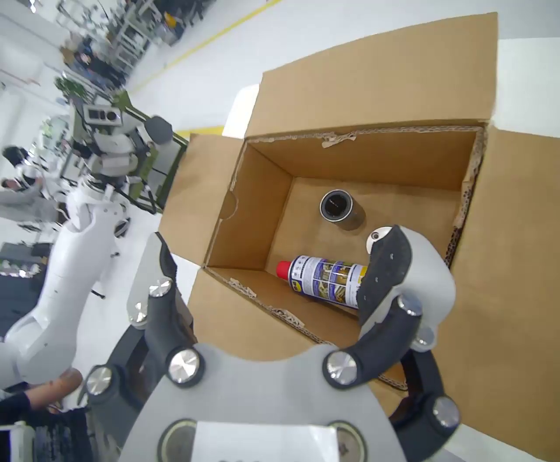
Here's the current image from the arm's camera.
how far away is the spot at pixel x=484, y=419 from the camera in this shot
12.4 cm or so.
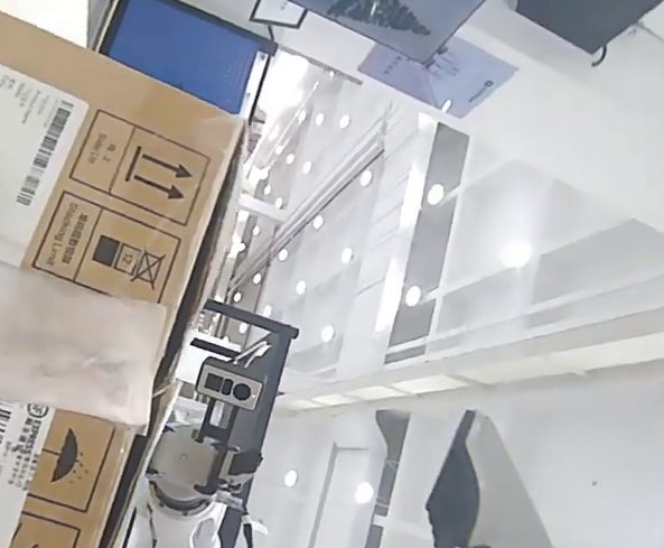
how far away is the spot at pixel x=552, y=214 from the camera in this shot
547.2 cm or so.
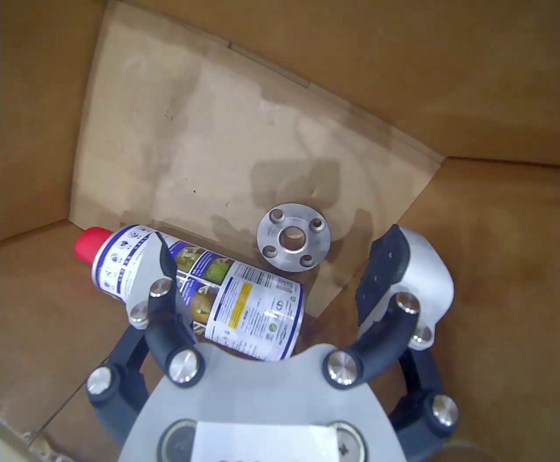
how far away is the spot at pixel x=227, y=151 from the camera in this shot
16.9 cm or so.
